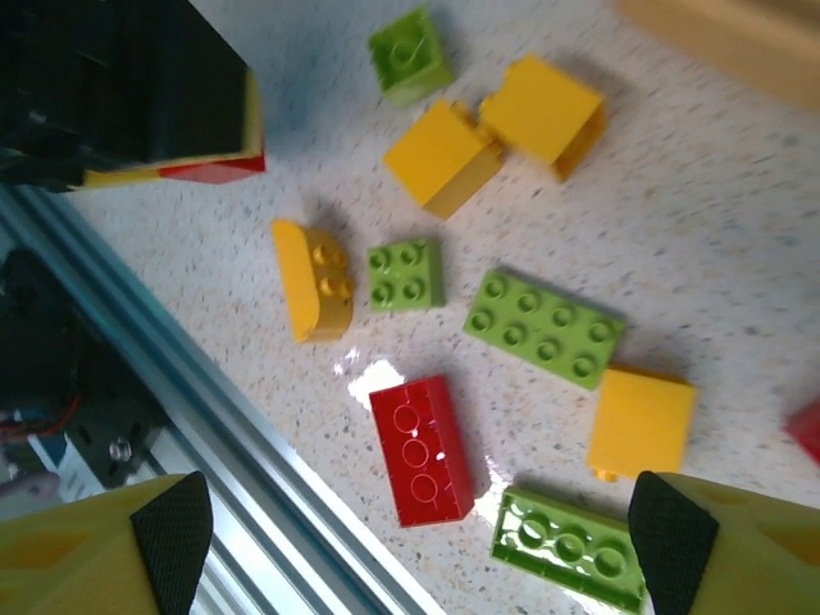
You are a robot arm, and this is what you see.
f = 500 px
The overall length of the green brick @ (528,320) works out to 6.2 cm.
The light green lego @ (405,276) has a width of 3.4 cm.
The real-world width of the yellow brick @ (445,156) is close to 3.9 cm.
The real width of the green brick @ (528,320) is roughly 3.1 cm.
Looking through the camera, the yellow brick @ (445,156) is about 21.5 cm away.
